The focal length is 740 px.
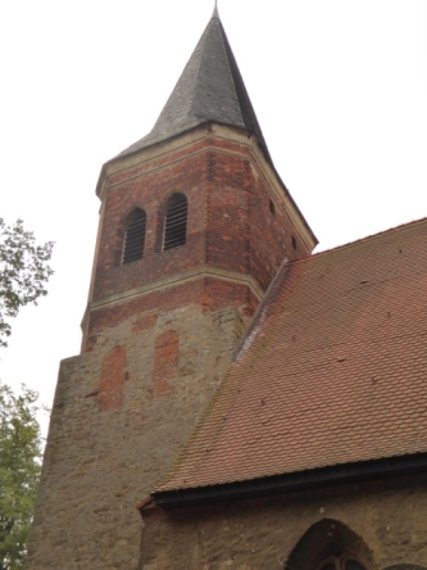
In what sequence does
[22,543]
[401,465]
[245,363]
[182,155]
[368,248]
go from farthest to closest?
[22,543], [182,155], [368,248], [245,363], [401,465]

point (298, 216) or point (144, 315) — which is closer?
point (144, 315)

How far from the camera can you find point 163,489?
8.26 meters

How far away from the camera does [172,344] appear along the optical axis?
1235 centimetres

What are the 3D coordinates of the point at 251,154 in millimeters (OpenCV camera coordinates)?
(784, -2660, 15247)

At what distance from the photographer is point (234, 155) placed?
14983mm

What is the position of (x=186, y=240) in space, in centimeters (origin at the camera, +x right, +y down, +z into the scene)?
(-50, -83, 1384)

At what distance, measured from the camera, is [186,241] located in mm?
13803

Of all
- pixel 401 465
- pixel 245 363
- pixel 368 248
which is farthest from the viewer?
pixel 368 248

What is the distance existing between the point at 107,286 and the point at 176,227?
1768 mm

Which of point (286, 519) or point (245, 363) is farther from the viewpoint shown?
point (245, 363)

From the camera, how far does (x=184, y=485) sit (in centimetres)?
822

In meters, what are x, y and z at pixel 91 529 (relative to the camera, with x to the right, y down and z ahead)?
(-1.84, 3.69, 10.98)

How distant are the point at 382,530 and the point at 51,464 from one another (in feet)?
21.6

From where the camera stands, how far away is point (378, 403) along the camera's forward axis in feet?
27.6

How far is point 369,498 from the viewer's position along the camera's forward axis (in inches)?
289

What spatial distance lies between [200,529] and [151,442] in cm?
340

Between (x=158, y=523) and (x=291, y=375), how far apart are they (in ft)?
8.86

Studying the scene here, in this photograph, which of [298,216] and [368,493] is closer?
[368,493]

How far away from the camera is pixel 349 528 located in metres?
7.29

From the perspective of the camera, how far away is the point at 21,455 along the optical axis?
2120 cm

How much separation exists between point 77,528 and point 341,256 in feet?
20.5

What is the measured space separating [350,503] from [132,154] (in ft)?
33.4
